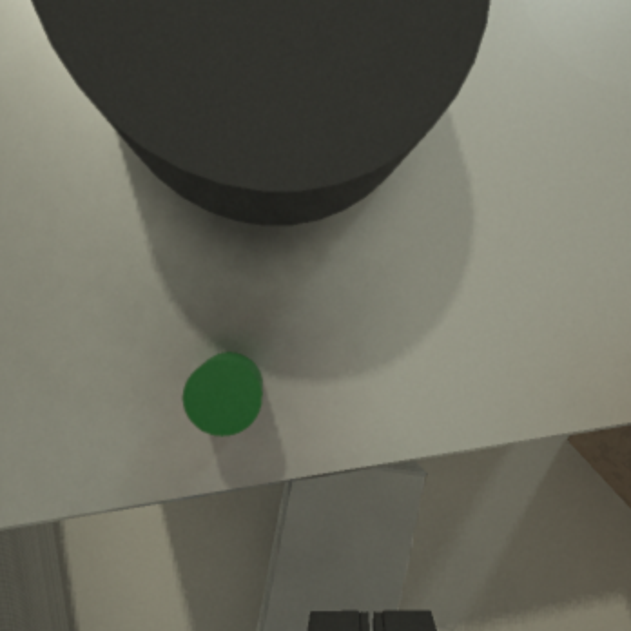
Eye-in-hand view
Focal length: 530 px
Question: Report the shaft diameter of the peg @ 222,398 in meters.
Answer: 0.007

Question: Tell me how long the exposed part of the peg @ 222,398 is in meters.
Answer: 0.009

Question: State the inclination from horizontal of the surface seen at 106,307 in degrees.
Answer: 0

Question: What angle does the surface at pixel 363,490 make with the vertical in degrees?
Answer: 90

